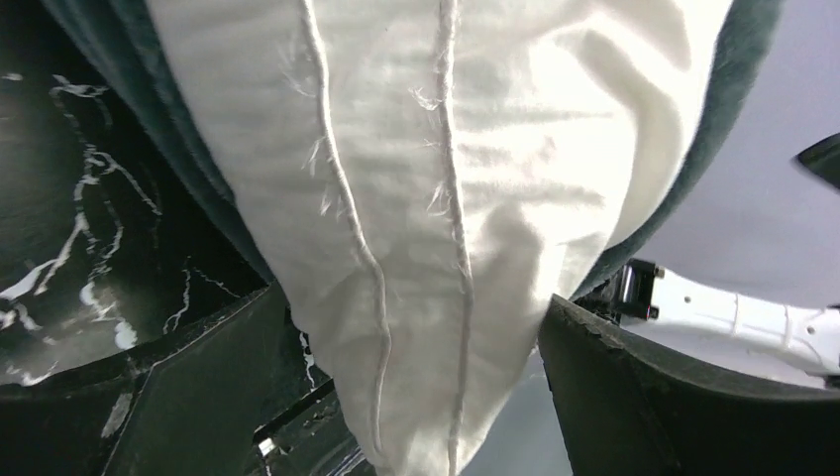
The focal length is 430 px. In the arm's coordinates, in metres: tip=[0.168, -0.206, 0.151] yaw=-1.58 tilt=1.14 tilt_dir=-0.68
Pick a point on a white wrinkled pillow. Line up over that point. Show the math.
White wrinkled pillow: pixel (442, 161)
Where the gripper would land: (405, 293)
Offset right in the image: about -0.018 m, after correcting for the viewing angle (in raw pixels, the point is right of the landing spot)
Offset up in the image: about 0.042 m
Image right, in the arm's axes = (cos(yaw), sin(yaw)) = (cos(-1.58), sin(-1.58)) = (-0.009, -1.000)
Image up, in the arm's axes = (-sin(yaw), cos(yaw)) = (1.000, -0.009)
Move = offset right * image right + offset up * image up = -0.018 * (-0.009, -1.000) + 0.042 * (1.000, -0.009) = (0.042, 0.018) m
Target = tip + move = (0.168, -0.206) + (0.042, 0.018) = (0.210, -0.188) m
Distance to move = sqrt(0.042^2 + 0.018^2) = 0.046 m
Already lined up (within 0.02 m)? 0.046 >= 0.02, so no
